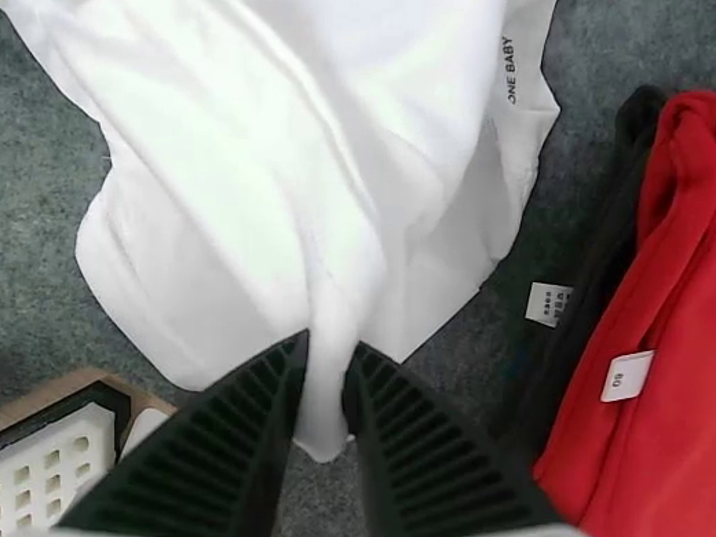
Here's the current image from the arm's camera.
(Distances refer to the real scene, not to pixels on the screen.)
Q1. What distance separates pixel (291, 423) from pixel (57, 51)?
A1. approximately 12.2 centimetres

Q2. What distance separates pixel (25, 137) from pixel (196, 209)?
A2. approximately 8.2 centimetres

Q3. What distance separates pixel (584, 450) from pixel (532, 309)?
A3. approximately 5.0 centimetres

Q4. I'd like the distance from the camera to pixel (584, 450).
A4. approximately 19.3 centimetres

